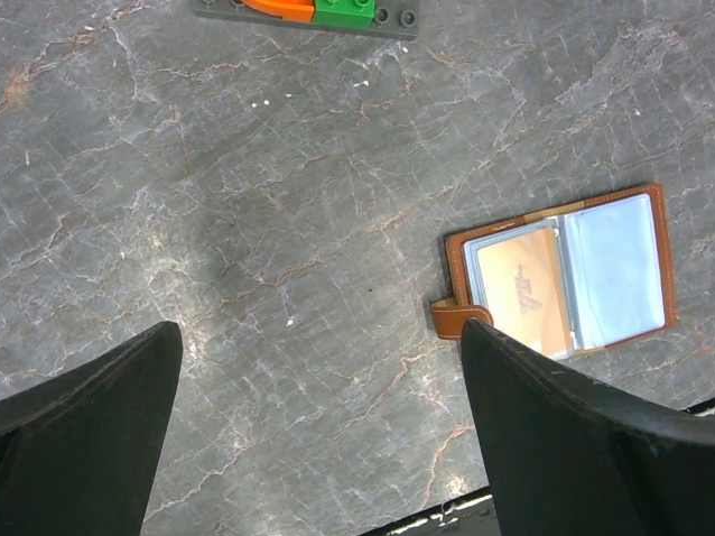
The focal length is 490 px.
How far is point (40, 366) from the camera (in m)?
0.28
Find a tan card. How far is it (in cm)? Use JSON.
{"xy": [521, 274], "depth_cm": 31.1}
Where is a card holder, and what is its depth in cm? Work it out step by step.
Position in the image: (560, 271)
Edge pixels: (537, 212), (572, 354)
Span in pixels = √((572 - 537)² + (354 - 212)²) = 146 px
Physical span ≈ 10.0 cm
Distance from the camera = focal length × physical span / span in pixels = 490 × 10.0 / 146 = 33.6 cm
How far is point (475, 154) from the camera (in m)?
0.31
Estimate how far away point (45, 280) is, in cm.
27.7
